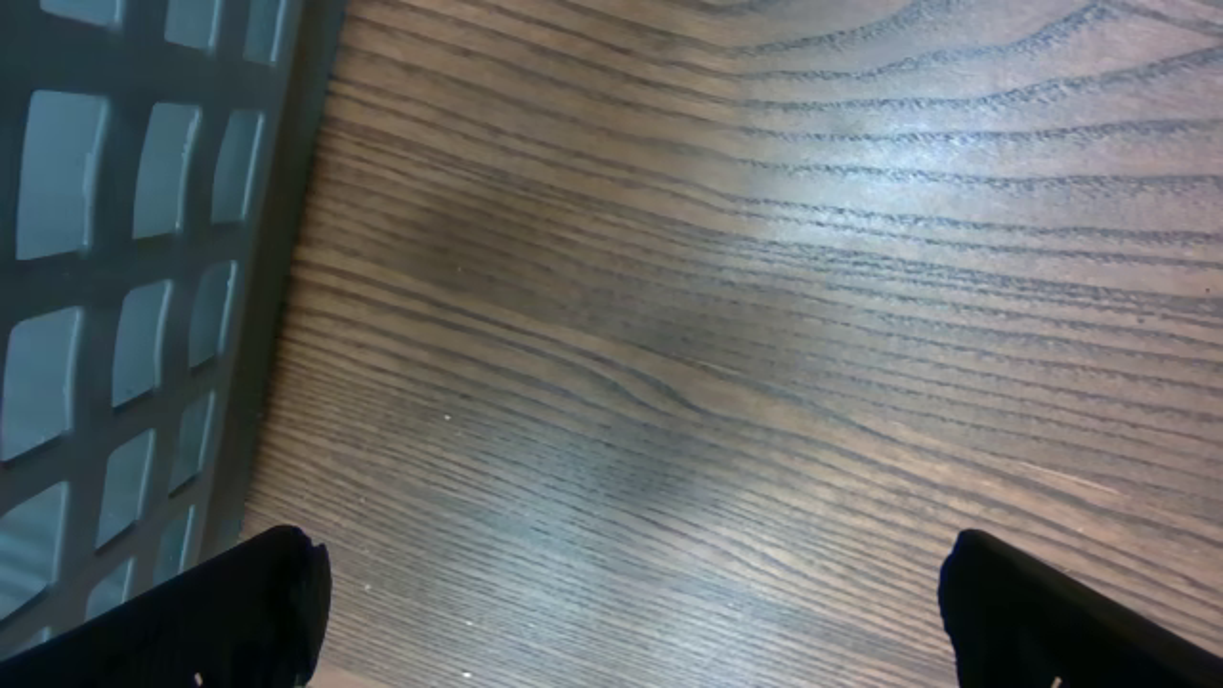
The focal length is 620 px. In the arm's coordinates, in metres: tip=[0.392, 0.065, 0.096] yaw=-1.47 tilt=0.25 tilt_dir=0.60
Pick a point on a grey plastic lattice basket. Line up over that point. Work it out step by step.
Grey plastic lattice basket: at (163, 88)
Where the gripper would land: (650, 375)
Offset right in the picture ~ -0.082 m
Offset up in the picture ~ 0.073 m
Picture right, in the arm's axes = (cos(yaw), sin(yaw)) = (cos(-1.47), sin(-1.47)) = (0.101, -0.995)
Picture up, in the arm's axes = (-sin(yaw), cos(yaw)) = (0.995, 0.101)
Move = offset right * picture right + offset up * picture up = -0.082 * (0.101, -0.995) + 0.073 * (0.995, 0.101) = (0.064, 0.089) m
New position = tip + move = (0.392, 0.065) + (0.064, 0.089) = (0.456, 0.154) m
Length of the move = sqrt(0.064**2 + 0.089**2) = 0.110 m
Lined up before moving (within 0.02 m)? 0.110 >= 0.02, so no
